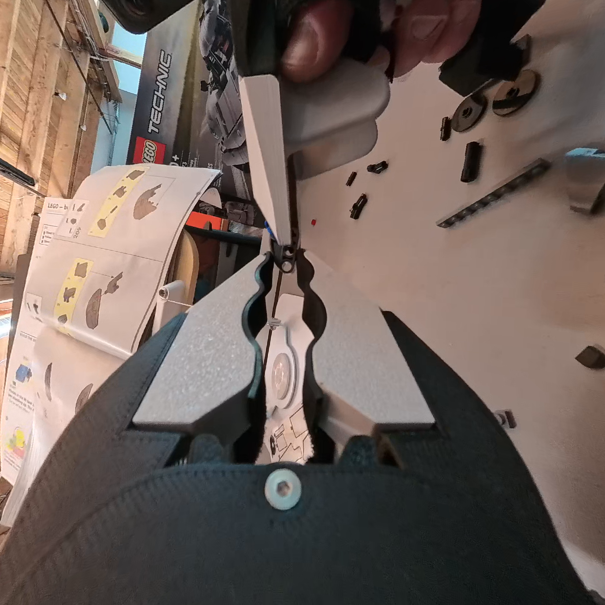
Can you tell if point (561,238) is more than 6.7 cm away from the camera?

yes

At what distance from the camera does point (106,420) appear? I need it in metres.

Somewhere near 0.063 m.

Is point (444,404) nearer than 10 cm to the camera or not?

yes

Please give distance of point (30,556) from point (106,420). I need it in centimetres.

Estimated: 2.2 cm.

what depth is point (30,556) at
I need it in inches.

1.8 in, roughly.

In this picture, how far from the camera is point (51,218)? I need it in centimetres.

I'd say 40.6 cm.

